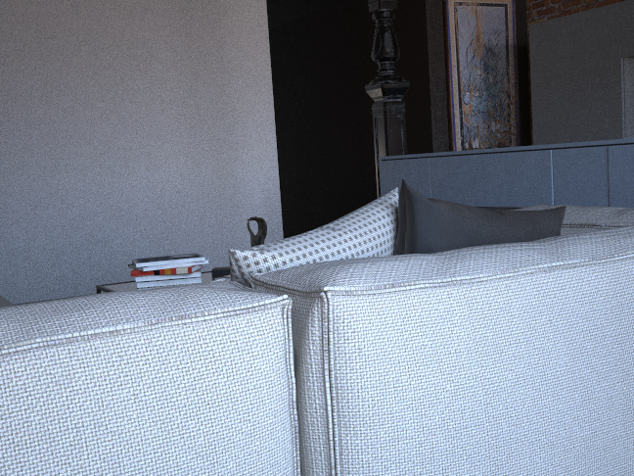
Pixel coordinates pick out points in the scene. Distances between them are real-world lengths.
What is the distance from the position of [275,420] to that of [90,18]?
5.52 meters

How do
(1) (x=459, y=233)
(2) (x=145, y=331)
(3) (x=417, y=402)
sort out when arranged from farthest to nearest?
1. (1) (x=459, y=233)
2. (3) (x=417, y=402)
3. (2) (x=145, y=331)

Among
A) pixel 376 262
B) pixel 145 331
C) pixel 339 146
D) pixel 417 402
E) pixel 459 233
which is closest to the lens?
pixel 145 331

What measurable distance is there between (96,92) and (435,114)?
296 cm

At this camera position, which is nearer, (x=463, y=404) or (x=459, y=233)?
(x=463, y=404)

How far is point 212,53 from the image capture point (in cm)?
664

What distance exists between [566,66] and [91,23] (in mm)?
3546

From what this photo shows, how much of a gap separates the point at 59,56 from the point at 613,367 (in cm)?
538

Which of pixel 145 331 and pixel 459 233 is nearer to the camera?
pixel 145 331

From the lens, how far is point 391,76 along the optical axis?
16.8 feet

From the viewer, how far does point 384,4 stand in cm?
508

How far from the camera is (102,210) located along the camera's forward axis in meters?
6.29

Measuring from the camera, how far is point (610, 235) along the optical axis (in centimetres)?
166

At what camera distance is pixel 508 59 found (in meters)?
7.91

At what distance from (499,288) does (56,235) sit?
520cm

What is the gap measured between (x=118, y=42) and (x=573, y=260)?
17.5ft

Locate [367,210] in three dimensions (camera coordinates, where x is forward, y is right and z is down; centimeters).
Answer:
(177, 10, -6)

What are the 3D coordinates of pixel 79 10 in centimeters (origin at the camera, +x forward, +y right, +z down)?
(617, -167, -160)

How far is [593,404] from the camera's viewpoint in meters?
1.46

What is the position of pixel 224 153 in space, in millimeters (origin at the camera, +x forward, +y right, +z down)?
(6720, -714, -651)

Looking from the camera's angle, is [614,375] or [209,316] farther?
[614,375]

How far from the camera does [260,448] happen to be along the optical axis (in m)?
1.20

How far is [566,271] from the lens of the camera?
1.49 metres
